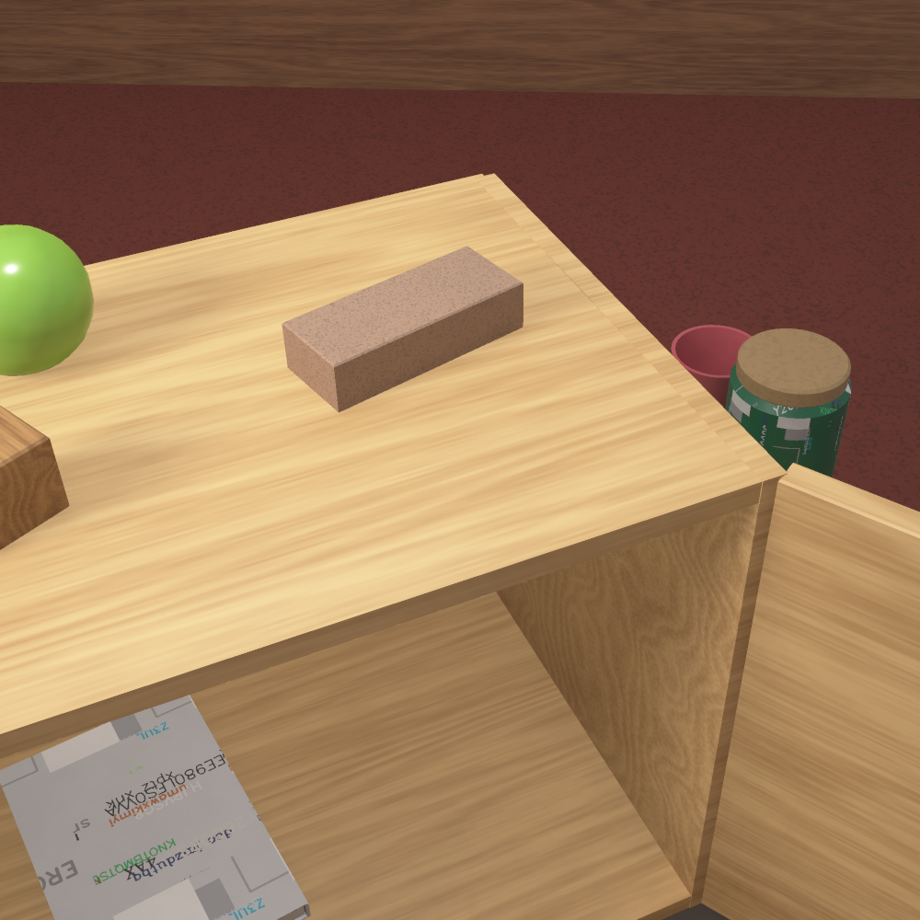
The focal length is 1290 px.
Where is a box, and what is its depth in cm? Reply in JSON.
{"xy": [402, 327], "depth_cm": 55.7}
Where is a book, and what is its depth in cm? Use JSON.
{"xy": [148, 825], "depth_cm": 73.6}
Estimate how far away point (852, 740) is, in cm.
57.1
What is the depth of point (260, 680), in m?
0.83
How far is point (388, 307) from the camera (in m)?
0.57
